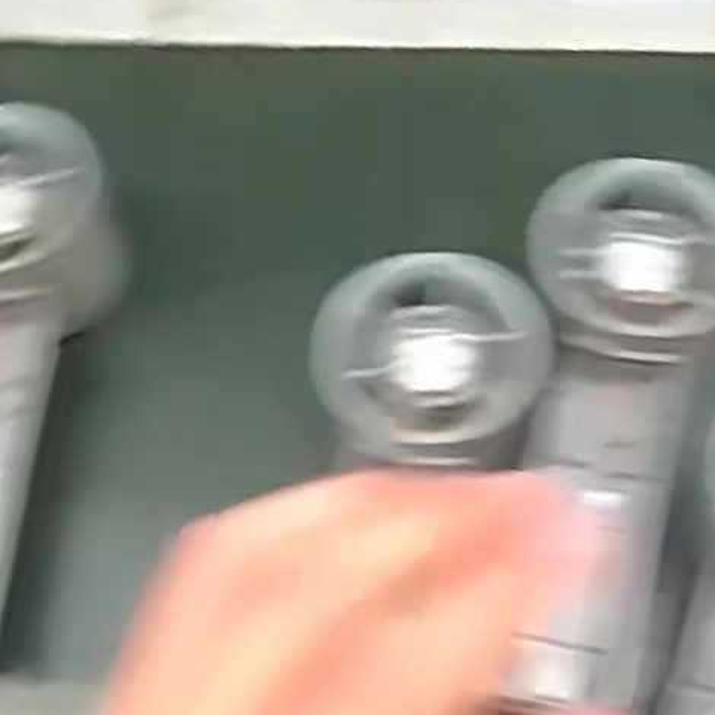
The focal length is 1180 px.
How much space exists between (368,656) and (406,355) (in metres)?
0.163

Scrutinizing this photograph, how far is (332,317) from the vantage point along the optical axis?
33.4 centimetres

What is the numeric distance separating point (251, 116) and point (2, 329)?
17.3cm

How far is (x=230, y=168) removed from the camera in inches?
19.75

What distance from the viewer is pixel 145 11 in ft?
1.477

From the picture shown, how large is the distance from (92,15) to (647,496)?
27.3 centimetres

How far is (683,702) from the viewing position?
315 millimetres

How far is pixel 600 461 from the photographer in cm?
34.2

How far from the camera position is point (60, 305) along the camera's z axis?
36.3 centimetres

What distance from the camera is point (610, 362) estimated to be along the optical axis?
0.347 metres

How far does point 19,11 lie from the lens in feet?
1.461

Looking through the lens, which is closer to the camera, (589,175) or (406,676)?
(406,676)

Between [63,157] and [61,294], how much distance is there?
1.62 inches

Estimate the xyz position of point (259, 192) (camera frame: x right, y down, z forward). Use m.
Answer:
(-0.041, -0.070, 0.505)

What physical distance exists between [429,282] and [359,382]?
0.036m

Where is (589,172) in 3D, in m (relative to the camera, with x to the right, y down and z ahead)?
(0.069, -0.055, 0.347)

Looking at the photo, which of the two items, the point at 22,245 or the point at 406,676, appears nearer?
the point at 406,676

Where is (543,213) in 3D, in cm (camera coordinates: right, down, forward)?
(5.5, -4.2, 34.4)

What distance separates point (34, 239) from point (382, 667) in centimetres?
21.7

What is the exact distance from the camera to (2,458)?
0.355 metres
